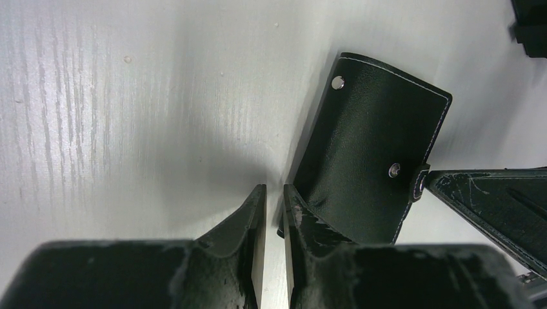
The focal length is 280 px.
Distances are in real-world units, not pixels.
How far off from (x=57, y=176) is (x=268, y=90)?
9.7cm

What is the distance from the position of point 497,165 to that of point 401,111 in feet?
0.509

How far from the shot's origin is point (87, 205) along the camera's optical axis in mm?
119

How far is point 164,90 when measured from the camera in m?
0.119

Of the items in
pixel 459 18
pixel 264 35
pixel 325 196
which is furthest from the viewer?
pixel 459 18

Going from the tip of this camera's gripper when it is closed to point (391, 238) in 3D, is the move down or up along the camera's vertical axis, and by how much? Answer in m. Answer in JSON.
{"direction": "down", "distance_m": 0.033}

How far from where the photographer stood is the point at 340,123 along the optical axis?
142mm

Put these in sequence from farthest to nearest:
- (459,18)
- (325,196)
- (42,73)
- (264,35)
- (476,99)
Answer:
(476,99) → (459,18) → (325,196) → (264,35) → (42,73)

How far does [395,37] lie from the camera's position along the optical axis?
0.521 ft

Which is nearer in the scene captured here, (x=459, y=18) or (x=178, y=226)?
(x=178, y=226)

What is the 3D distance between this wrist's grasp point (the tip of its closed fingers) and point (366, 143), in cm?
5.6

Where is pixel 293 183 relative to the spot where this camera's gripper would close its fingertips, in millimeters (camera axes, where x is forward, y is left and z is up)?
(4, -10, 3)

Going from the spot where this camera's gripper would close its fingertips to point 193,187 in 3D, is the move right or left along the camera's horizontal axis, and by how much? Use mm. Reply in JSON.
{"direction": "left", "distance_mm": 39}

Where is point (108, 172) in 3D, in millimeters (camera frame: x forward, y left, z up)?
(119, 73, -8)

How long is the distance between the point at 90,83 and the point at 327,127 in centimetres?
10.6

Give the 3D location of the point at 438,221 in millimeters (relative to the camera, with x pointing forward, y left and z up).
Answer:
(229, -133, -55)

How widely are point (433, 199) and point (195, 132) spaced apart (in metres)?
0.189

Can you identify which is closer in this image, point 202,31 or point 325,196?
point 202,31

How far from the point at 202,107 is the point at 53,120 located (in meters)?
0.057

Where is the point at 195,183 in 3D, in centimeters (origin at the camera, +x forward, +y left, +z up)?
(13.6, 4.0, -1.4)

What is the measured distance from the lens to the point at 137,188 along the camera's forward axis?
0.126 metres

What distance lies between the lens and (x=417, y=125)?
15.7 cm

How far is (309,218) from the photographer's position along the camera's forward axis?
9.6cm

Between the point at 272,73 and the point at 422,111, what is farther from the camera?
the point at 422,111

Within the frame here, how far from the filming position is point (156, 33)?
112 mm

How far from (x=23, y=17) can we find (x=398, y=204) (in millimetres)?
192

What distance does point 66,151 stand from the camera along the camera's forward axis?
111 millimetres
